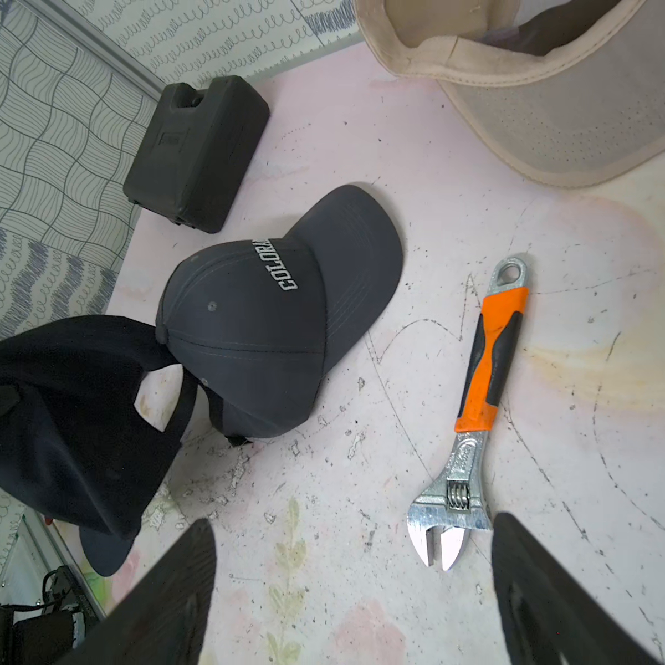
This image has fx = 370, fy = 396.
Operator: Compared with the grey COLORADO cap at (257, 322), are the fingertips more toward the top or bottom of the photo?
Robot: bottom
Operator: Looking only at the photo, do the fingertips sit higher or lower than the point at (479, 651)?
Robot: higher
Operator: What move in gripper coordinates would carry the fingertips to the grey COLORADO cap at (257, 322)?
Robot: left: 74 millimeters, down: 43 millimeters, forward: 205 millimeters
